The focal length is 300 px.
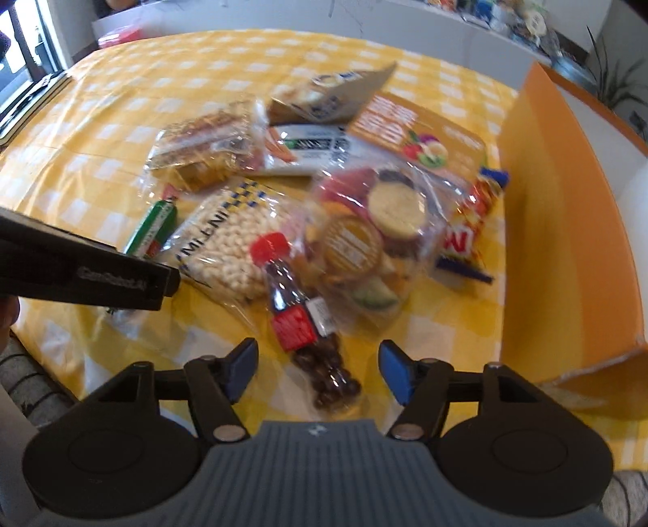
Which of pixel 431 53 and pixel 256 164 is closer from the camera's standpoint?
pixel 256 164

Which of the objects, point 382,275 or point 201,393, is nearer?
point 201,393

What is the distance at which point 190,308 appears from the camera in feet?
0.589

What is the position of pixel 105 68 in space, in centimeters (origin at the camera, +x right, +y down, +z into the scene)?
(-41.1, -39.3, 37.1)

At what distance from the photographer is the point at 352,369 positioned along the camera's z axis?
6.61 inches

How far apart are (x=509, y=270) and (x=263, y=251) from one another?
0.179 meters

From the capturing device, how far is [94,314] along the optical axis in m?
0.169

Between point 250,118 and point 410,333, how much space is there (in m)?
0.197

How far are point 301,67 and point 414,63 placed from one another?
178mm

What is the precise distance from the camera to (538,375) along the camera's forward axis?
126 mm

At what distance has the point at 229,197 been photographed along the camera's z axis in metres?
0.195

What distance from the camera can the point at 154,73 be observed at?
0.333 m

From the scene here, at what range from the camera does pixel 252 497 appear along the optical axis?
38mm

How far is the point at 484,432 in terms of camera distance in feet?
0.171

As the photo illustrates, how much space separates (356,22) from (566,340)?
1.669 metres

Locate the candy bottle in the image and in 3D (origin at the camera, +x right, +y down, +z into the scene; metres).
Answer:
(301, 314), at (-0.008, 0.019, 0.140)

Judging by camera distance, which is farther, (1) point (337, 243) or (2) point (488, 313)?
(2) point (488, 313)

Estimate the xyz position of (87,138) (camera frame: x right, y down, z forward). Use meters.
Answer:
(-0.285, -0.166, 0.264)
